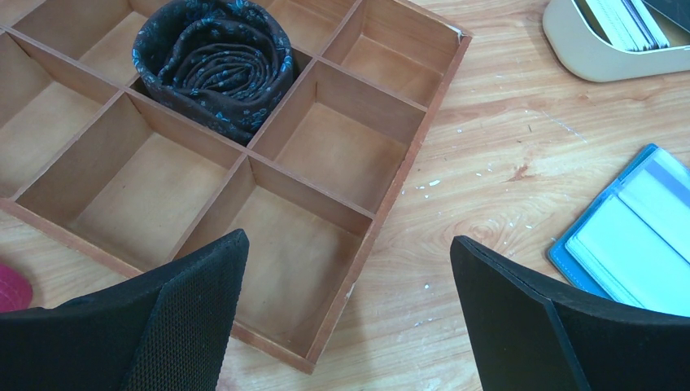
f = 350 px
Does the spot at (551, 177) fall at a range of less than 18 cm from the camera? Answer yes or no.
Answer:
no
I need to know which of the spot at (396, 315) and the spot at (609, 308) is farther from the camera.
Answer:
the spot at (396, 315)
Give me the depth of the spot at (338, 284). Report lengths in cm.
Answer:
22.8 cm
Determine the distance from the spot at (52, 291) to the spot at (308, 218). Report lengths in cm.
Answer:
16.1 cm
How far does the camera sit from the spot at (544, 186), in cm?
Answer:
28.0 cm
